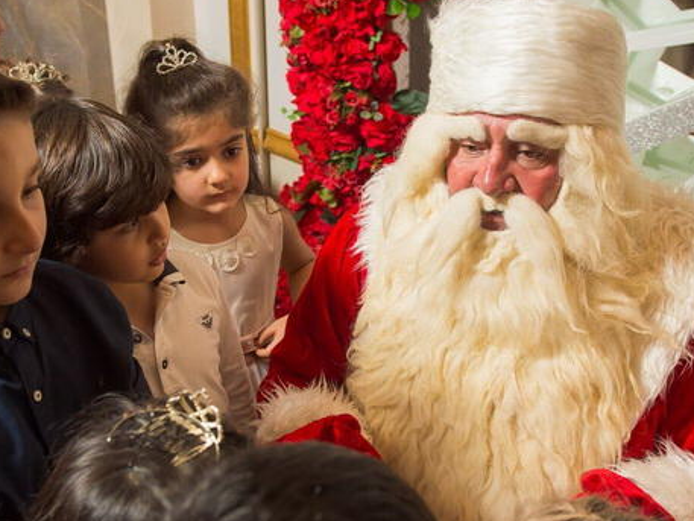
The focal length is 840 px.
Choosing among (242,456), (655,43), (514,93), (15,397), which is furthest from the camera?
(655,43)

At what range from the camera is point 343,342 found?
1998 millimetres

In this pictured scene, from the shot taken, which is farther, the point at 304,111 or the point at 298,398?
the point at 304,111

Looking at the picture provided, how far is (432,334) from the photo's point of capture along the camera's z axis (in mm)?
1728

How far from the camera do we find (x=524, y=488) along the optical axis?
1614 millimetres

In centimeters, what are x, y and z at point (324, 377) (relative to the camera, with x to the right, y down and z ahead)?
(-5, 27, 193)

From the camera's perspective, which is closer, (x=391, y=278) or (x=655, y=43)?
(x=391, y=278)

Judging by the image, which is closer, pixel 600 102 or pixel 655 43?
pixel 600 102

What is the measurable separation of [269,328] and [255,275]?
168 mm

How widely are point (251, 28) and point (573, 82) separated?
256 centimetres

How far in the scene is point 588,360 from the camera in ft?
5.30

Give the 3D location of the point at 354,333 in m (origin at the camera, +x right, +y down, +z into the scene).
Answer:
(0.02, 0.17, 1.92)

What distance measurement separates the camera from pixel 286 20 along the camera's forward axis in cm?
333

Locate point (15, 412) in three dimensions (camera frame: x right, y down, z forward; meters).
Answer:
(-0.51, 0.23, 1.29)

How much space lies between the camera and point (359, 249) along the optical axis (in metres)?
1.96

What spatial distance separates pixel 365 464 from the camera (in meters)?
0.81

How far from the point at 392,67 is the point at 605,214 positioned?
180cm

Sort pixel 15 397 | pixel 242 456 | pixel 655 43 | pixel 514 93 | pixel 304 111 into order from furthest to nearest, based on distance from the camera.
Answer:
pixel 304 111 > pixel 655 43 > pixel 514 93 > pixel 15 397 > pixel 242 456

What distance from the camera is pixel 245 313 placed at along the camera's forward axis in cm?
254

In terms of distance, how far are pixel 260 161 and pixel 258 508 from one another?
11.6 feet

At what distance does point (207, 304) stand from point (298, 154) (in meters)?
1.73

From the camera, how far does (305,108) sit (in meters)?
3.34

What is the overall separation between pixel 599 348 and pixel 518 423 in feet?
0.70
